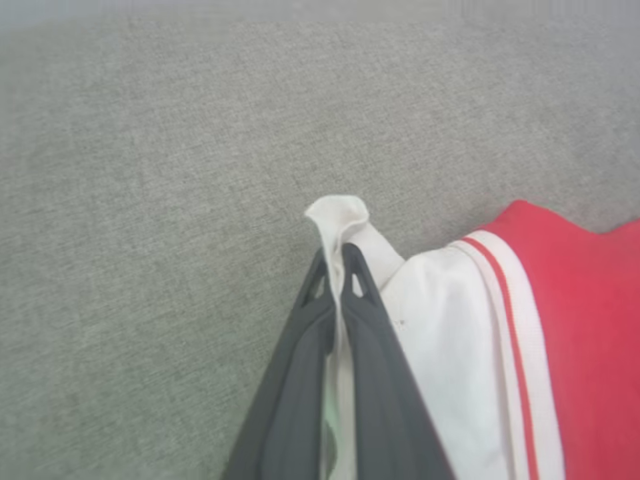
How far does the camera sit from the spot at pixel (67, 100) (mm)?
I'd estimate 189 millimeters.
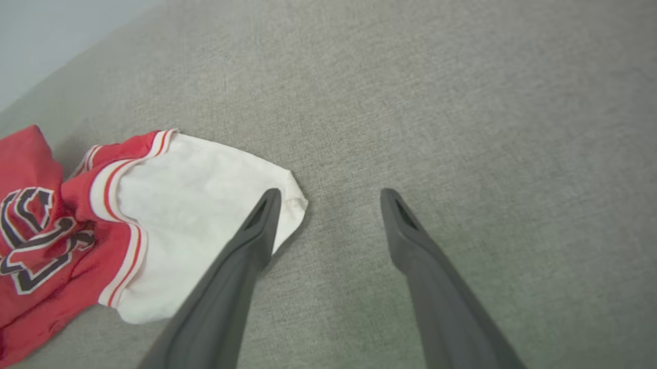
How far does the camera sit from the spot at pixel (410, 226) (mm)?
I'd estimate 90 millimeters.
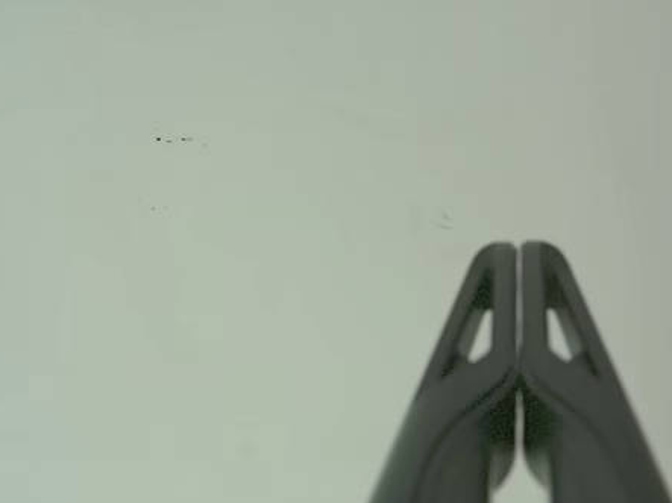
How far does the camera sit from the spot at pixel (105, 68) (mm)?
I'd estimate 723 millimeters.
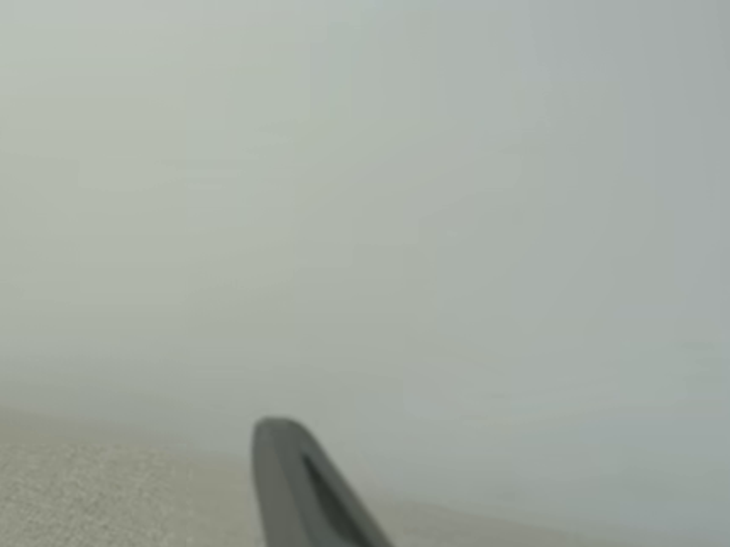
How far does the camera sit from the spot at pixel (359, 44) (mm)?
I'd estimate 506 millimeters.
